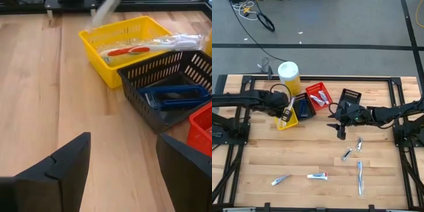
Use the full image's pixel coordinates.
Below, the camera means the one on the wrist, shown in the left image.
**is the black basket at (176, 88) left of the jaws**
No

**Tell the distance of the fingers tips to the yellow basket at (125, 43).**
0.261 m

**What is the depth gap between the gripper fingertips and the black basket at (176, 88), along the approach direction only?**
0.205 m

